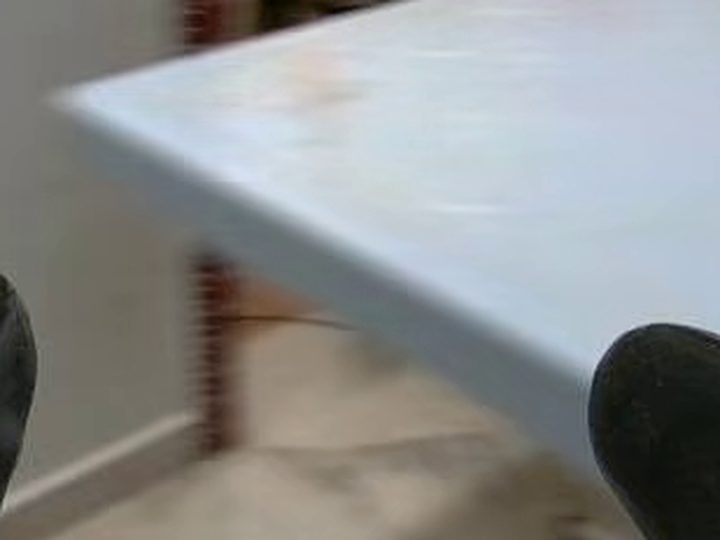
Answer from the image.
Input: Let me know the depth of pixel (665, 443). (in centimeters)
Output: Around 9.5 cm
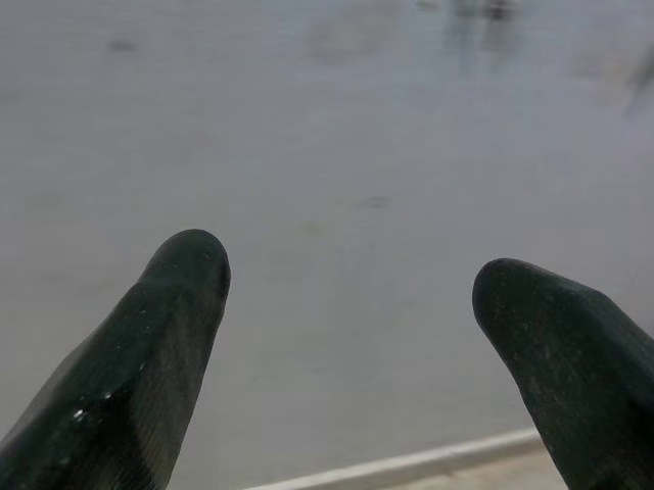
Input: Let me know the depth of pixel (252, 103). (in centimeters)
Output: Around 34.9 cm
